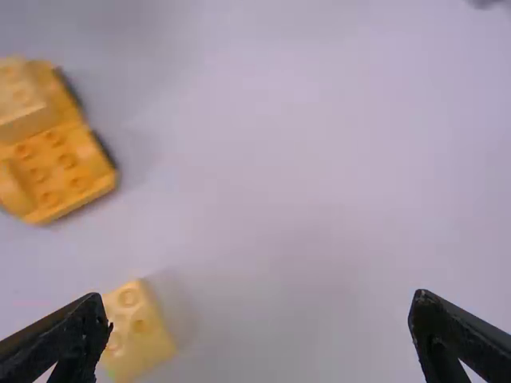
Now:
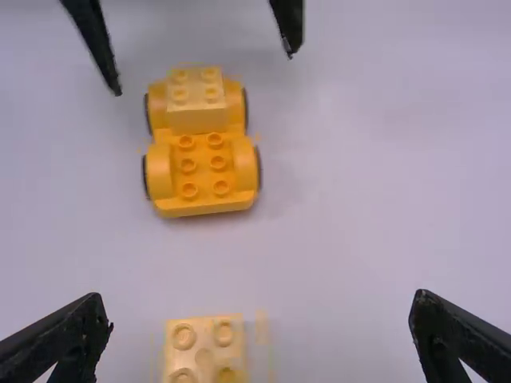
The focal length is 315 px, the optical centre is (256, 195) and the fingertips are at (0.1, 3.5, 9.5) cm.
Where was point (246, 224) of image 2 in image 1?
[119, 200]
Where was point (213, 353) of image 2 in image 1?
[126, 314]
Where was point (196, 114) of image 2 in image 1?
[17, 122]
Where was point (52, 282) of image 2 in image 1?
out of view
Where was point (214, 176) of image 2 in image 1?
[66, 176]
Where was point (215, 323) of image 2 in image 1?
[119, 292]
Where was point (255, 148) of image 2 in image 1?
[93, 132]
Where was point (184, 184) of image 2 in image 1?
[41, 195]
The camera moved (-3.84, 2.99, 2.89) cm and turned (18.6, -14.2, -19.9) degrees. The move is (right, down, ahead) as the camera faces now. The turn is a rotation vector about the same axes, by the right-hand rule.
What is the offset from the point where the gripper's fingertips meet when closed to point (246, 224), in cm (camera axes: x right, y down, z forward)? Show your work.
Match in image 1: (119, 200)
Lens distortion: small
With the camera's turn undone = (119, 200) rotated by (-18.6, 14.2, 19.9) degrees = (189, 267)
Shift in x = 189 - 246 = -57 px
Pixels from centre = 189 - 256 = -67 px
Depth = (focal length * move right - pixels from centre * move ahead) / shift = (315 * (-3.84) - (-67) * 2.89) / (-57) = (-1209.6 - (-193.63)) / (-57) = -1015.97 / (-57) = 17.8 cm
Right of the camera = (x - centre x) * depth / focal length = (246 - 256) * 17.8 / 315 = -0.6 cm
Down from the camera = (y - centre y) * depth / focal length = (224 - 195) * 17.8 / 315 = 1.6 cm
Offset = (right, down, depth) - fingertips = (-0.6, 1.6, 17.8) - (0.1, 3.5, 9.5) = (-0.7, -1.9, 8.3) cm
If I closed now, would that point be between the fingertips? no
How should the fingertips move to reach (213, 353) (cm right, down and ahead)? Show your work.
Match in image 1: (126, 314)
Lens distortion: small
With the camera's turn undone = (126, 314) rotated by (-18.6, 14.2, 19.9) degrees = (144, 385)
Shift in x = 144 - 213 = -69 px
Pixels from centre = 144 - 256 = -112 px
Depth = (focal length * move right - pixels from centre * move ahead) / shift = (315 * (-3.84) - (-112) * 2.89) / (-69) = (-1209.6 - (-323.68)) / (-69) = -885.92 / (-69) = 12.8 cm
Right of the camera = (x - centre x) * depth / focal length = (213 - 256) * 12.8 / 315 = -1.7 cm
Down from the camera = (y - centre y) * depth / focal length = (353 - 195) * 12.8 / 315 = 6.4 cm
Offset = (right, down, depth) - fingertips = (-1.7, 6.4, 12.8) - (0.1, 3.5, 9.5) = (-1.8, 2.9, 3.3) cm
If I closed now, would that point be between the fingertips? no
